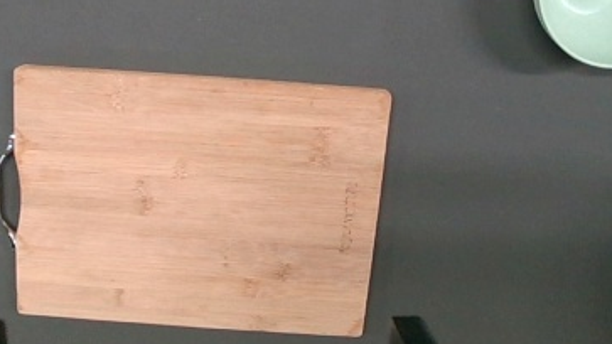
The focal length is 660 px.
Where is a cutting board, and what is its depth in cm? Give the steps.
Location: (191, 199)
Opposite edges: (21, 189), (376, 214)
Apparent size = √((376 − 21)² + (214 − 189)²) = 356 px
Physical size ≈ 32.6 cm
Depth = focal length × physical size / apparent size = 660 × 32.6 / 356 = 60.4 cm
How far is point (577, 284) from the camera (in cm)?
62.2
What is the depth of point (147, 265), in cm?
61.4
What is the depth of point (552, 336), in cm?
63.4
